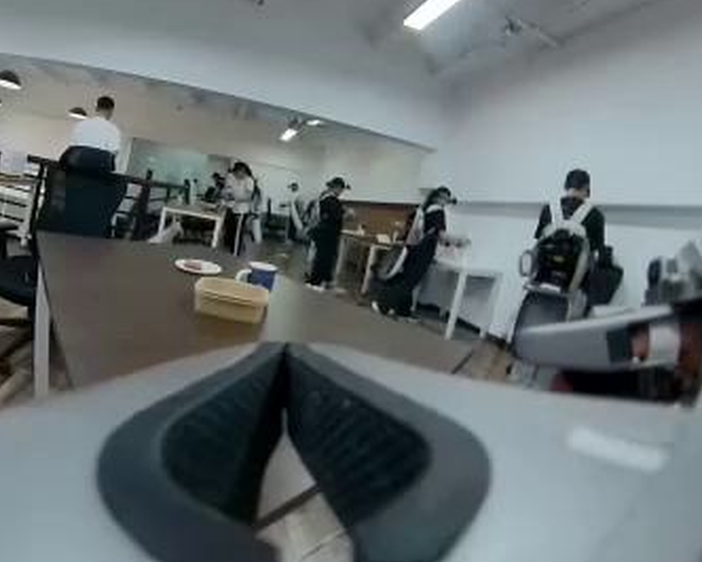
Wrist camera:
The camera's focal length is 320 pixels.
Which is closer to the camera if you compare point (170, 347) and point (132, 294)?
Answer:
Point (170, 347)
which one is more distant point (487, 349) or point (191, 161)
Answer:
Point (191, 161)
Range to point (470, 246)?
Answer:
4.06m
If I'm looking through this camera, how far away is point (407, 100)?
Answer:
3.87m
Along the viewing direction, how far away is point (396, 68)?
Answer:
3.71m
